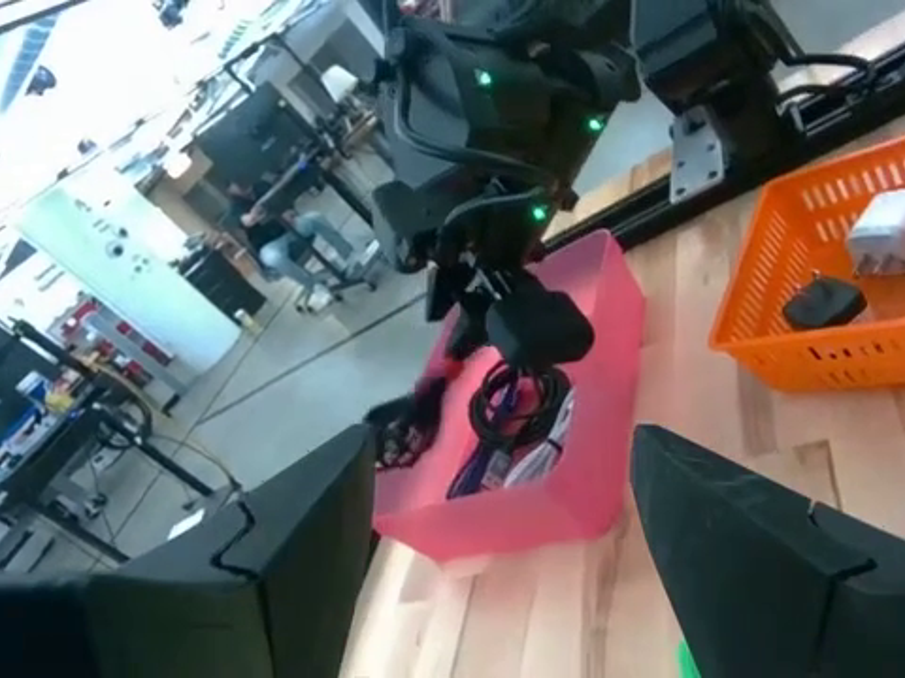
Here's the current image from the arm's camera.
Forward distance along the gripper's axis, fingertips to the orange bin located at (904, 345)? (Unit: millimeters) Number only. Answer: 163
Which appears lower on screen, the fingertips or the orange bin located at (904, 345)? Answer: the fingertips
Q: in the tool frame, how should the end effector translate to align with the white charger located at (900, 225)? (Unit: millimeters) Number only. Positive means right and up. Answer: 234, 5
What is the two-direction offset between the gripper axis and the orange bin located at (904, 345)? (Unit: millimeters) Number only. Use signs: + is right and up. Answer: 196, -39
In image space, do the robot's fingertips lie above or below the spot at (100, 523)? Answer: above
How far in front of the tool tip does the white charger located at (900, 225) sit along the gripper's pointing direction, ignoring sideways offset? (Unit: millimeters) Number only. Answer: 236
